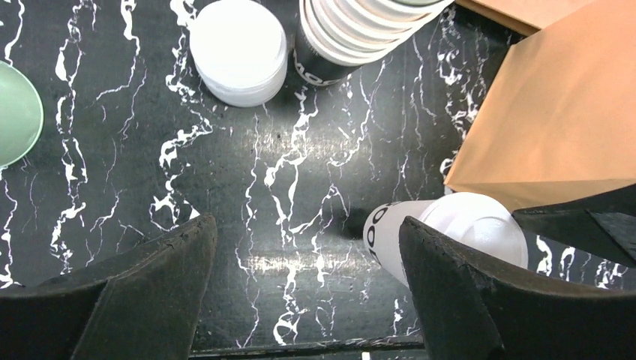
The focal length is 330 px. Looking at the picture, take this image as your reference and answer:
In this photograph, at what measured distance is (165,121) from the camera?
0.329 m

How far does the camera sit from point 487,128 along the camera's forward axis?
0.376 m

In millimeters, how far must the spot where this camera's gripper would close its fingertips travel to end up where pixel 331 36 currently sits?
151

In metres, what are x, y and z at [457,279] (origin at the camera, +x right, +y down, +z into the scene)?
(0.041, 0.027, 0.090)

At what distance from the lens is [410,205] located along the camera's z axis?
0.261 metres

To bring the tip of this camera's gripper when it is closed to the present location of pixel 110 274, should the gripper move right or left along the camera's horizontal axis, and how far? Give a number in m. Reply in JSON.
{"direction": "left", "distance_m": 0.048}

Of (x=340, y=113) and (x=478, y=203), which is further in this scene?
(x=340, y=113)

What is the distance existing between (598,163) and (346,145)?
0.221 m

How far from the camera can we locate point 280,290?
0.354 meters

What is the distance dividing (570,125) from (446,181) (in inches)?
5.74

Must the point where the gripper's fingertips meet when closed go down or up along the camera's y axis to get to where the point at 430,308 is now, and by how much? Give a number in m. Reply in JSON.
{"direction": "down", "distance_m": 0.025}

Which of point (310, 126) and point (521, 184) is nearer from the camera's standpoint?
point (521, 184)

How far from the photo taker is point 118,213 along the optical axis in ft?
1.046

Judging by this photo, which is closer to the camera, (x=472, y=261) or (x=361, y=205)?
(x=472, y=261)

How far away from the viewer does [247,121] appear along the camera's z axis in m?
0.347

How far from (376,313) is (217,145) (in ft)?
0.865

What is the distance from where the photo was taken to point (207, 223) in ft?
0.456

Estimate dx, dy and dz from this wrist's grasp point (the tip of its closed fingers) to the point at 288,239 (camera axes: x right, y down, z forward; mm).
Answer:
(-24, 44, 207)

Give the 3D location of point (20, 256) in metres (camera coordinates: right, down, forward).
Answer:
(-0.274, 0.069, 0.300)

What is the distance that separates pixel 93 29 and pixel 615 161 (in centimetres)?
45.5

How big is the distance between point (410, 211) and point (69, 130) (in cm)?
32.4

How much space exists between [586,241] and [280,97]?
0.288 meters

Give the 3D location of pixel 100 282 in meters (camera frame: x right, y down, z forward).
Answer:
(-0.048, 0.022, 0.072)

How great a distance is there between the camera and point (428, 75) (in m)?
0.395

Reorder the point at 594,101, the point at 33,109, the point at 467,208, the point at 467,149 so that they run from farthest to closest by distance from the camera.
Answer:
the point at 467,149 → the point at 33,109 → the point at 594,101 → the point at 467,208

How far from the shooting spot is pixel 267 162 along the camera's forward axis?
351 millimetres

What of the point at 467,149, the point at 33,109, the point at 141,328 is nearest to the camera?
the point at 141,328
